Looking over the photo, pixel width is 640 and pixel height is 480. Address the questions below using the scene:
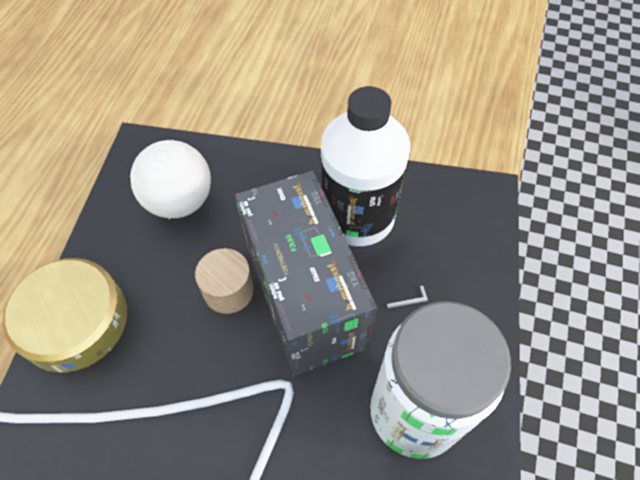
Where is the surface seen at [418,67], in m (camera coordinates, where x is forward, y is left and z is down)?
(0.593, -0.106, -0.186)

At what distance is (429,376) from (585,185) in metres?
1.482

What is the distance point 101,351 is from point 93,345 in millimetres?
15

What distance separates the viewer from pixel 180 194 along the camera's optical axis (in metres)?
0.449

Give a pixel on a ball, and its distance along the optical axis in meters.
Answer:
[170, 179], 0.443 meters

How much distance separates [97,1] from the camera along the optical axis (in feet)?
2.133

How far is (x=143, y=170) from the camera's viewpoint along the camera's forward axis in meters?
0.445

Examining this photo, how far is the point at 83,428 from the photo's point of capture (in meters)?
0.404

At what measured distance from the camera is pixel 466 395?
0.281 metres

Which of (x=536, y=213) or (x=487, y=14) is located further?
(x=536, y=213)

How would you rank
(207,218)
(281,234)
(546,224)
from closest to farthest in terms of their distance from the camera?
1. (281,234)
2. (207,218)
3. (546,224)

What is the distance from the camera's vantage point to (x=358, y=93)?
37.7 cm

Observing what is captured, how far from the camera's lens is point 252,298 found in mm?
455

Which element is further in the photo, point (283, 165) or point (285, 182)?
point (283, 165)

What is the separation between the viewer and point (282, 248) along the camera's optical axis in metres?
0.385

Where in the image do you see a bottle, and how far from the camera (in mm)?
[364,166], 390 mm

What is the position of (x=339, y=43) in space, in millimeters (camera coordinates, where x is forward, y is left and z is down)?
(612, -22, -219)

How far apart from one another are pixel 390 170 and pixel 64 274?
0.865 ft

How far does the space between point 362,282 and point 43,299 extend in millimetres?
244
